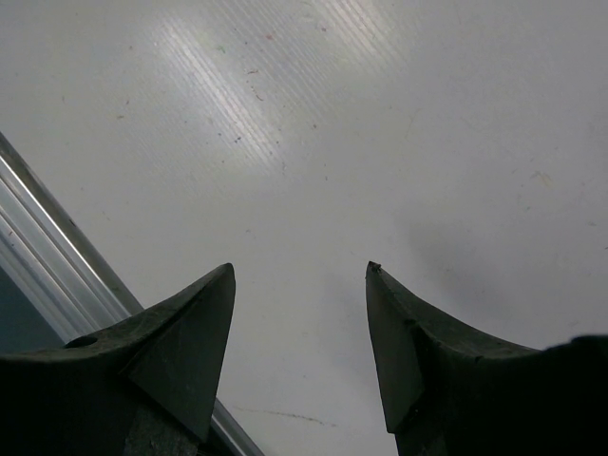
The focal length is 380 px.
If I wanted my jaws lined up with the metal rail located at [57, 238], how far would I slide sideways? left by 240 mm
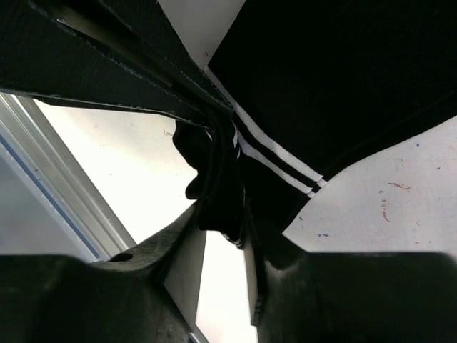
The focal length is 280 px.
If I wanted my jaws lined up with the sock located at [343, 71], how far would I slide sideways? right by 48 mm
